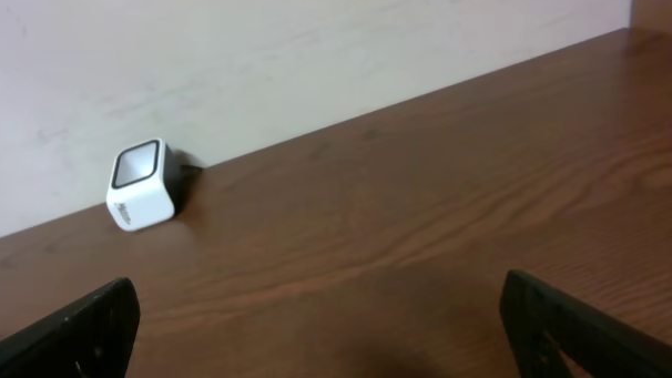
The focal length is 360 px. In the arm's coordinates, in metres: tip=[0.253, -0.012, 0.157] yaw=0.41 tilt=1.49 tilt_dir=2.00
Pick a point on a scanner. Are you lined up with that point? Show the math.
Scanner: pixel (142, 185)
Spot straight below the gripper: below the image
Offset right in the image ≈ -0.273 m
Offset up in the image ≈ 0.348 m
Image right, in the arm's axes = (cos(yaw), sin(yaw)) = (cos(0.41), sin(0.41)) = (0.917, 0.399)
Image up, in the arm's axes = (-sin(yaw), cos(yaw)) = (-0.399, 0.917)
Move = offset right × image right + offset up × image up = -0.273 × (0.917, 0.399) + 0.348 × (-0.399, 0.917) = (-0.389, 0.210) m
Target = tip + move = (0.253, -0.012) + (-0.389, 0.210) = (-0.136, 0.198) m
Length of the move = √((-0.389)² + 0.210²) = 0.442 m
Lined up (within 0.02 m)? 0.442 ≥ 0.02, so no
